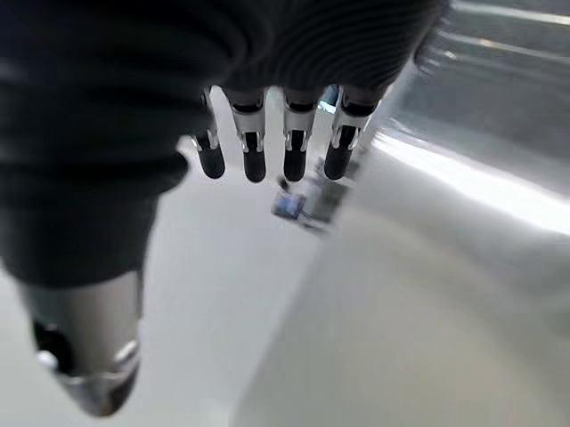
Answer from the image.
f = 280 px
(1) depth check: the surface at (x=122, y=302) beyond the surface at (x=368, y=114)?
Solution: no
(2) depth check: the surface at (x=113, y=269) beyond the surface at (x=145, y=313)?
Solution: no
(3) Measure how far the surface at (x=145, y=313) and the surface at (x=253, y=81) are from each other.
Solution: The surface at (x=145, y=313) and the surface at (x=253, y=81) sit about 81.8 cm from each other.
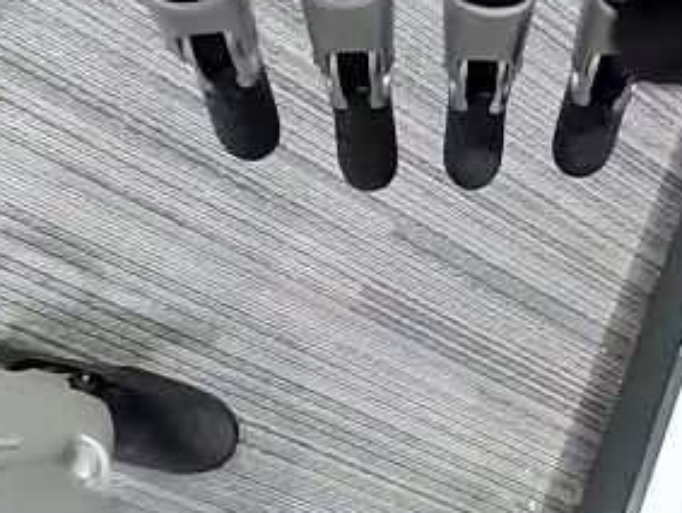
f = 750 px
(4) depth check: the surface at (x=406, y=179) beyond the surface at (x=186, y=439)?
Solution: yes
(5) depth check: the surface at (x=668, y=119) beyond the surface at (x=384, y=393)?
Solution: yes
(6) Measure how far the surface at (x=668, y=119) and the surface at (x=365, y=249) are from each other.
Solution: The surface at (x=668, y=119) and the surface at (x=365, y=249) sit about 31.9 cm from each other.
